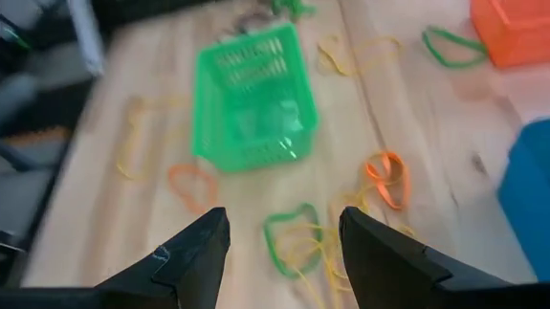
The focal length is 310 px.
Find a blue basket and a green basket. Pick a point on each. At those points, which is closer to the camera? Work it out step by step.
Blue basket: pixel (532, 192), depth: about 19.0 cm
Green basket: pixel (255, 118), depth: about 35.1 cm
Compare the depths: 19.0 < 35.1
Closer to the camera: blue basket
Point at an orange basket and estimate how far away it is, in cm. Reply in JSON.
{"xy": [521, 25], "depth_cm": 25.2}
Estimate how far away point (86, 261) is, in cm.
31.1
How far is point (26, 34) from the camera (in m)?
0.587
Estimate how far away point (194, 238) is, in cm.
7.9
